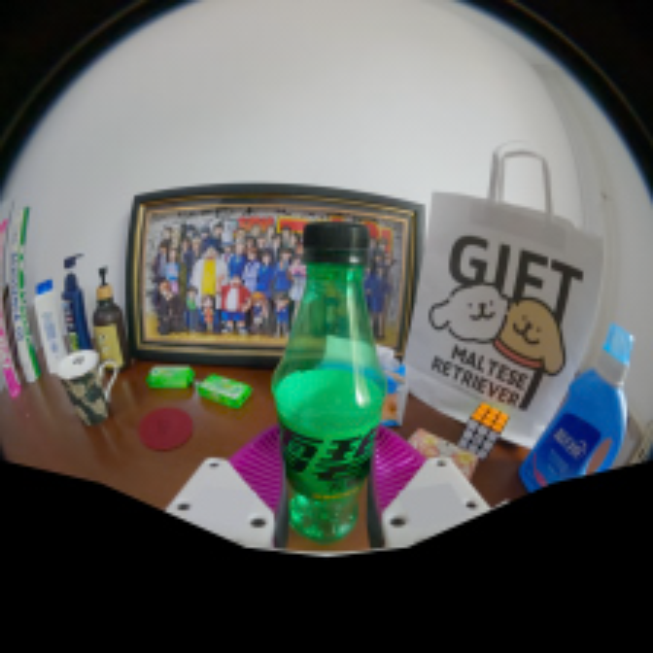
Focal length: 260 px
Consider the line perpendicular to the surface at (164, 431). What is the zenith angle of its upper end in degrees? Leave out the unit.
1
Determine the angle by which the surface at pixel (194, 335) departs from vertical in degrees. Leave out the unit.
9
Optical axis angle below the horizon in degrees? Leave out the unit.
20
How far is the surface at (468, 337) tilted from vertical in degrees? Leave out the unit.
4
